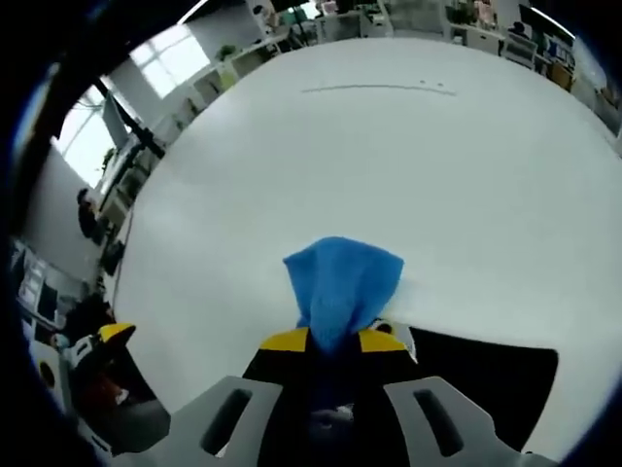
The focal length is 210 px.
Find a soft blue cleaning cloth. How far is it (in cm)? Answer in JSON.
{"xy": [344, 277], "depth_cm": 10.7}
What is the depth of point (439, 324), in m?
0.12
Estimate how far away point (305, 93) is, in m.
0.33
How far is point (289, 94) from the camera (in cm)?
35.4
